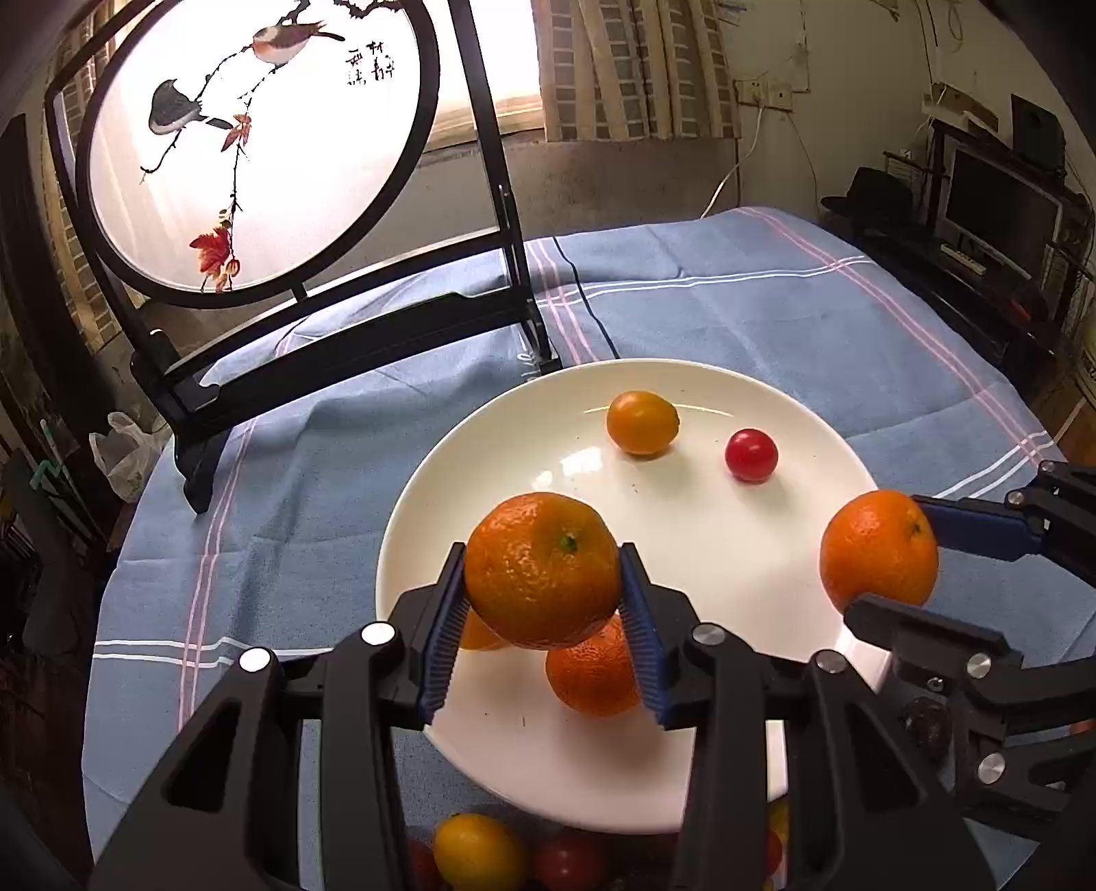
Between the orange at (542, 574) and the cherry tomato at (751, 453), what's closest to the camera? the orange
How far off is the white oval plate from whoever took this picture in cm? 19.8 cm
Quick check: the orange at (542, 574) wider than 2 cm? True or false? true
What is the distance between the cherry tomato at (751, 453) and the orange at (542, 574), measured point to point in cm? 16.2 cm
